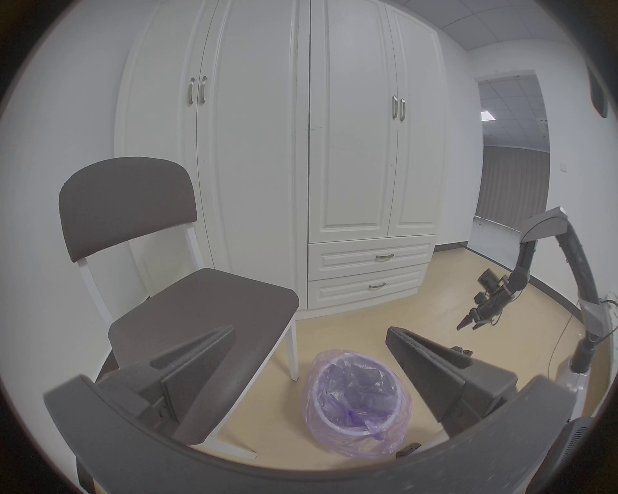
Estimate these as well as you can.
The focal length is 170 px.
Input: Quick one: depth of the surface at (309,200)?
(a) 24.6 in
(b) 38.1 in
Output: (a)
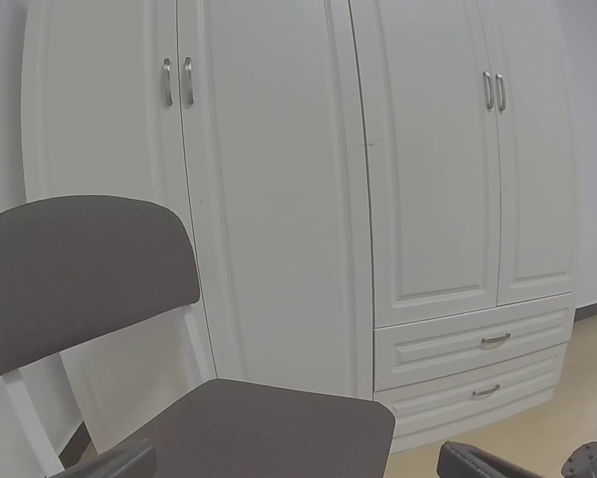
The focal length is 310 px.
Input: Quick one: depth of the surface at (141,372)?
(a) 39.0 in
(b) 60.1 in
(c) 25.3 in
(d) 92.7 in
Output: (c)
